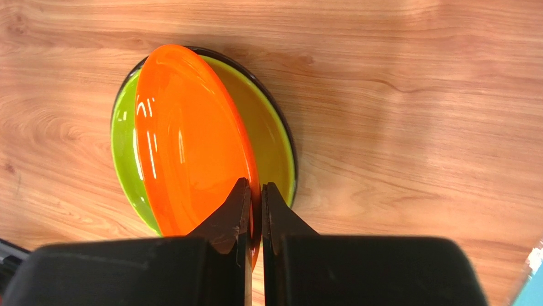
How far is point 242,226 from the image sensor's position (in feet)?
0.29

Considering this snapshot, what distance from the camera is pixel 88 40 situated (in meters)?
0.24

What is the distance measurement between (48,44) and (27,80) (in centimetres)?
5.3

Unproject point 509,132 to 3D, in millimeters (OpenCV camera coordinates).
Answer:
(127, -11, 161)

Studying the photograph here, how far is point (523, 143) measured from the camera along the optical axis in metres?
0.16

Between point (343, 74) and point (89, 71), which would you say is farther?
point (89, 71)

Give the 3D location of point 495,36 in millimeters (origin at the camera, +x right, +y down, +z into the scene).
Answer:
(113, -59, 152)

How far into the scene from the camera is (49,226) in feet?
1.11

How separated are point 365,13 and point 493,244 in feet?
0.51

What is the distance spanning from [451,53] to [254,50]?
115 mm

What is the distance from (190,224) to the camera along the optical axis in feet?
0.60

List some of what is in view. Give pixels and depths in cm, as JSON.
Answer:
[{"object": "lime green plate", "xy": [124, 155], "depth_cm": 22.8}, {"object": "orange plate", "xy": [183, 141], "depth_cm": 18.2}]

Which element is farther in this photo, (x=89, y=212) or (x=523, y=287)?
(x=89, y=212)

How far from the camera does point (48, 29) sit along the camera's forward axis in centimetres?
25.4

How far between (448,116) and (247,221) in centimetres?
13.7

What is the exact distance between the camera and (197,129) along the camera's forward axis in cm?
17.7

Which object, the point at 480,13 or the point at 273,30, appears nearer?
the point at 480,13

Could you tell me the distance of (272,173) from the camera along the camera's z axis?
0.19 meters
